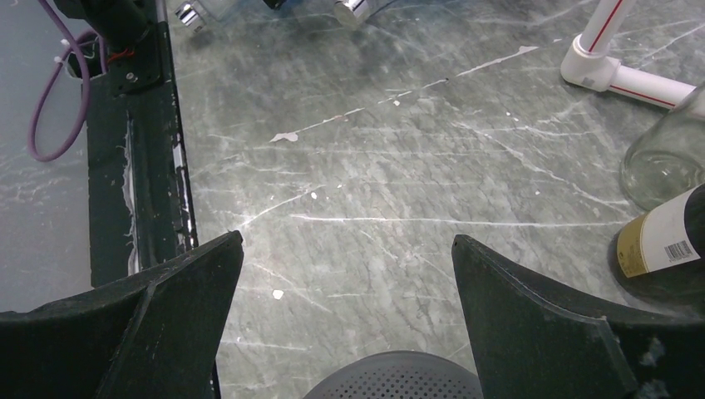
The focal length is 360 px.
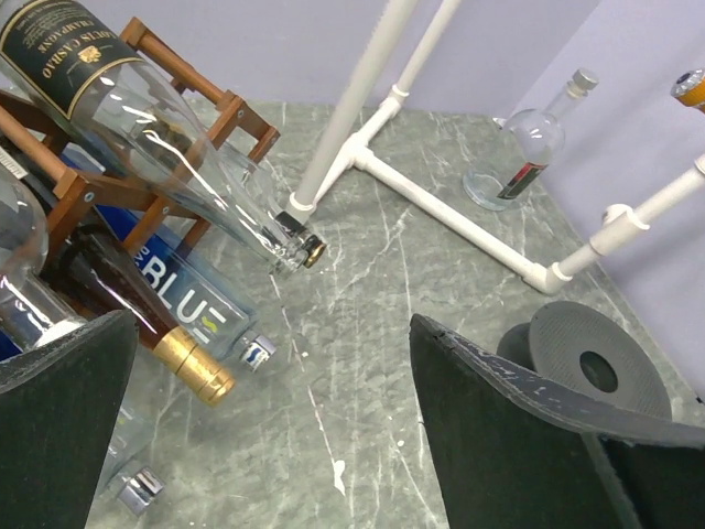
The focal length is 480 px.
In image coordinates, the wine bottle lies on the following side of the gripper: left.
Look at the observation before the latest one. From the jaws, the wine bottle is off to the right as seen in the photo.
